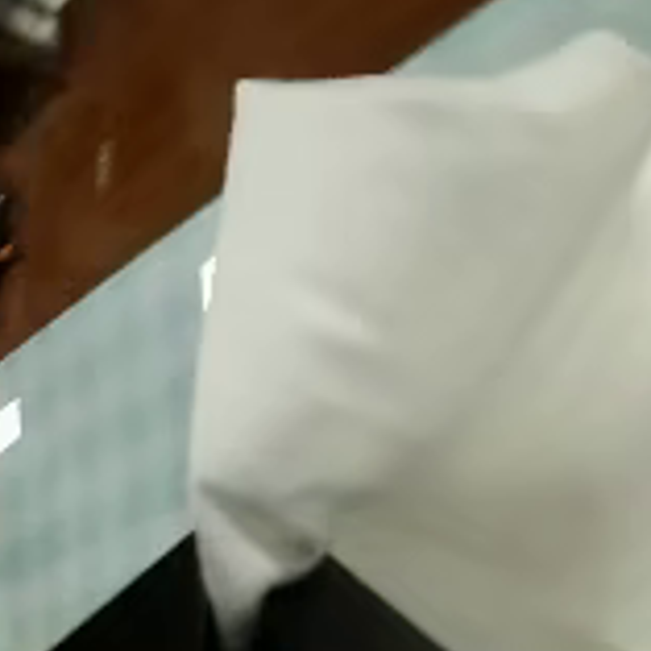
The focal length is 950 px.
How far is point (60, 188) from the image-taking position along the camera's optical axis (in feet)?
8.977

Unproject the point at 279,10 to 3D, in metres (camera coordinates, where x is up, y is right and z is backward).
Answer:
(0.694, -0.102, -2.123)

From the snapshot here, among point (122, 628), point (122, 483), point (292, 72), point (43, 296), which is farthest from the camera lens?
point (43, 296)

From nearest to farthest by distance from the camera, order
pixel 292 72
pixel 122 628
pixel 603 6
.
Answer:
pixel 122 628 → pixel 603 6 → pixel 292 72

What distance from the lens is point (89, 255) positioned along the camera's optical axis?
8.388 ft

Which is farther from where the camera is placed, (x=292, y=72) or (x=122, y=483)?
(x=292, y=72)

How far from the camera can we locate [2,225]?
9.744 feet

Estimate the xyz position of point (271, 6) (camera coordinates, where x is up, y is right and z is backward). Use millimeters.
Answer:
(712, -122, -2151)

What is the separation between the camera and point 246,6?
2.220 metres

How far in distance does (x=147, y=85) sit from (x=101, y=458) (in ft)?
5.967

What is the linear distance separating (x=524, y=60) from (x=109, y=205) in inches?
80.84

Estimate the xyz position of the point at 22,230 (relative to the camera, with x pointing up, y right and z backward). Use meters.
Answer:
(0.295, -0.928, -2.863)

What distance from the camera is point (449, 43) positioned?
2.131ft

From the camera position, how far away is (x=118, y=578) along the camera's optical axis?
81.6 centimetres

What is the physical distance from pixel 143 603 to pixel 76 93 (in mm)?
2805

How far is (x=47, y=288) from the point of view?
2.683 m

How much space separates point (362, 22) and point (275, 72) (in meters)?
0.254

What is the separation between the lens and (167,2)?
2484 mm

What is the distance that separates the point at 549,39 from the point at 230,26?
1.782 metres

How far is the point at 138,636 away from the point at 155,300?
70.6 centimetres

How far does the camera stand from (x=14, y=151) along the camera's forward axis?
2.998 meters

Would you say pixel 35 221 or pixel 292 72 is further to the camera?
pixel 35 221

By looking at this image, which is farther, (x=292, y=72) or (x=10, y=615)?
(x=292, y=72)
